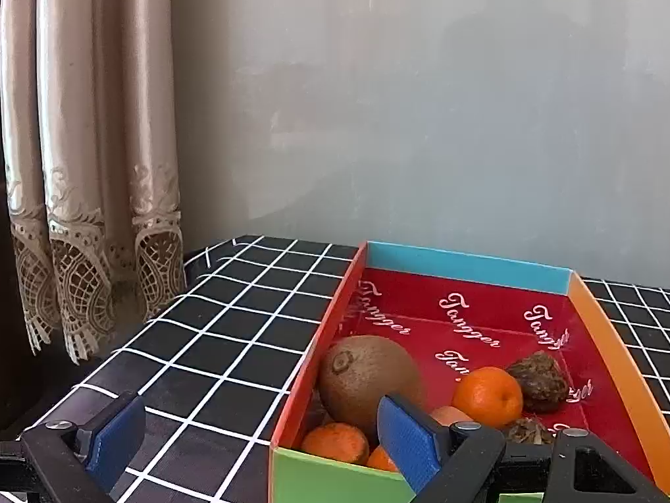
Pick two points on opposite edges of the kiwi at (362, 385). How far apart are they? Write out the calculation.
True span ≈ 4.7 cm
Edges: (327, 412), (408, 353)
Span in pixels = √((408 − 327)² + (412 − 353)²) = 100 px
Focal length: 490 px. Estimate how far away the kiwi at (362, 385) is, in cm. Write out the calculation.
Distance from the camera = focal length × true span ÷ span in pixels = 490 × 4.7 ÷ 100 = 23.0 cm
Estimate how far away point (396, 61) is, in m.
0.480
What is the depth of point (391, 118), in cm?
50.5
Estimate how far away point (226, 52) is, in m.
0.539
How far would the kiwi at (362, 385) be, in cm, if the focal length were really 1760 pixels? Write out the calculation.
Distance from the camera = focal length × true span ÷ span in pixels = 1760 × 4.7 ÷ 100 = 82.7 cm
